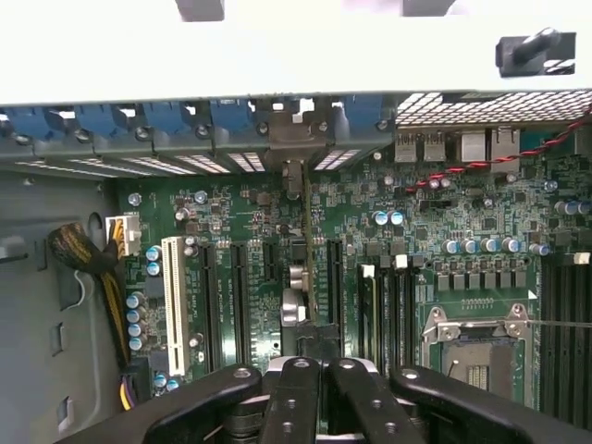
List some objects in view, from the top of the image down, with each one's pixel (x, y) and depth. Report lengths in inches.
1. red twisted wire: [573, 126]; 8.2 in
2. black yellow cable bundle: [68, 243]; 6.4 in
3. green motherboard: [436, 276]; 9.4 in
4. black yellow cable bundle: [127, 396]; 8.1 in

